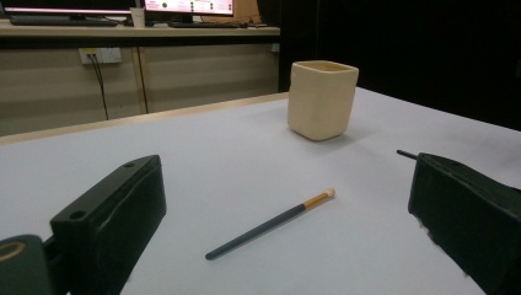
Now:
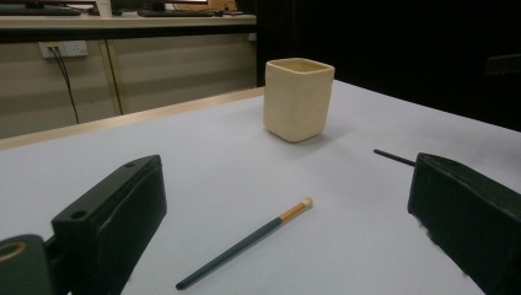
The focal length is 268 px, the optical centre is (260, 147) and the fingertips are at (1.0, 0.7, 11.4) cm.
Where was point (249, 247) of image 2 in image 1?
[274, 229]
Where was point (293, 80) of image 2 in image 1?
[318, 79]
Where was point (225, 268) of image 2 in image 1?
[251, 244]
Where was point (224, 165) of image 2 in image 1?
[248, 158]
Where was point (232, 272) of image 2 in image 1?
[258, 248]
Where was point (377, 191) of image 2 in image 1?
[399, 187]
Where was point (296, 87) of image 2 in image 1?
[321, 86]
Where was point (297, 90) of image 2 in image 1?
[323, 88]
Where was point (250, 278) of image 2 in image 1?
[274, 255]
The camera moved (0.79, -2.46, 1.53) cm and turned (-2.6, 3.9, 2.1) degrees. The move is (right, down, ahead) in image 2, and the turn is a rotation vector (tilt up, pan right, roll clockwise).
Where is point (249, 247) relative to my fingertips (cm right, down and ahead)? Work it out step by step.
Same point in image 1: (274, 229)
Lens distortion: small
Corrected for the turn = (274, 229) rotated by (2.6, -3.9, -2.1) degrees = (258, 216)
Parallax in y = 216 - 247 = -31 px
Pixels from centre = 216 - 147 = 69 px
Depth = (focal length * move down - pixels from centre * move ahead) / parallax = (268 * (-2.46) - 69 * 1.53) / (-31) = (-659.28 - 105.57) / (-31) = -764.85 / (-31) = 24.7 cm
Right of the camera = (x - centre x) * depth / focal length = (249 - 260) * 24.7 / 268 = -1.0 cm
Down from the camera = (y - centre y) * depth / focal length = (247 - 147) * 24.7 / 268 = 9.2 cm
Offset = (right, down, depth) - fingertips = (-1.0, 9.2, 24.7) - (1.0, 0.7, 11.4) = (-2.0, 8.5, 13.3) cm
Is that point where the fingertips would close? no
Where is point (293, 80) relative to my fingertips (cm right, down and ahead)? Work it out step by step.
Same point in image 1: (318, 79)
Lens distortion: small
Corrected for the turn = (318, 79) rotated by (2.6, -3.9, -2.1) degrees = (297, 65)
Parallax in y = 65 - 80 = -15 px
Pixels from centre = 65 - 147 = -82 px
Depth = (focal length * move down - pixels from centre * move ahead) / parallax = (268 * (-2.46) - (-82) * 1.53) / (-15) = (-659.28 - (-125.46)) / (-15) = -533.82 / (-15) = 35.6 cm
Right of the camera = (x - centre x) * depth / focal length = (293 - 260) * 35.6 / 268 = 4.4 cm
Down from the camera = (y - centre y) * depth / focal length = (80 - 147) * 35.6 / 268 = -8.9 cm
Offset = (right, down, depth) - fingertips = (4.4, -8.9, 35.6) - (1.0, 0.7, 11.4) = (3.4, -9.6, 24.2) cm
Is that point where the fingertips would close? no
